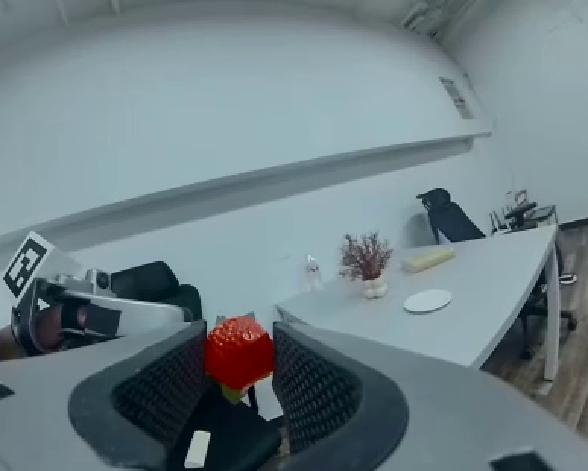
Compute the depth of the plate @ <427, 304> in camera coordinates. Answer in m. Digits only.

0.695

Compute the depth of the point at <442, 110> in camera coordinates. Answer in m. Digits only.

2.008

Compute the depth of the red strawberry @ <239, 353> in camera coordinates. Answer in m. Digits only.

0.103

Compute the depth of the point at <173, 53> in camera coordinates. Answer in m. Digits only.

1.029

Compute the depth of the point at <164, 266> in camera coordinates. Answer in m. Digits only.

0.978

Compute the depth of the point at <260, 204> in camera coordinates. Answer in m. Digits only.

1.281

